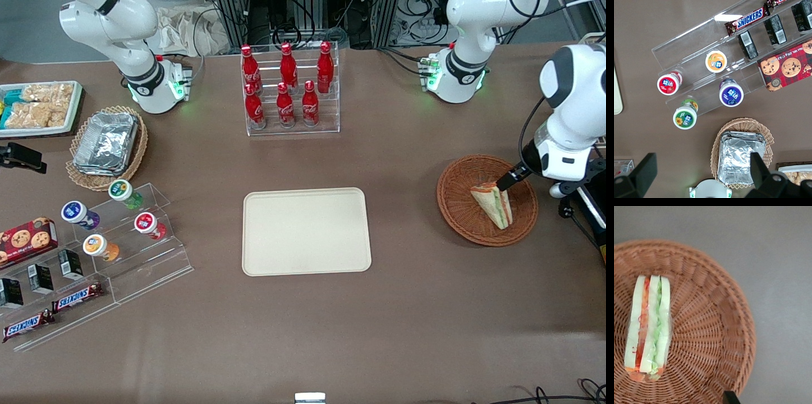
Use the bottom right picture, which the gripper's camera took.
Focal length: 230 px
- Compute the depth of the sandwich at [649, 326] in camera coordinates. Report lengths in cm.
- 26.9 centimeters
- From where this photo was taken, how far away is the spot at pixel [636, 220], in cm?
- 34.6 centimeters
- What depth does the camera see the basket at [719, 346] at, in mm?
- 368 millimeters
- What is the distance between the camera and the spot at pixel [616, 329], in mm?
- 341 millimeters
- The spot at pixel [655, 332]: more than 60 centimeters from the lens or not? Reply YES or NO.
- NO
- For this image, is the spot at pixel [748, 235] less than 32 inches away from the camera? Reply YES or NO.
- YES
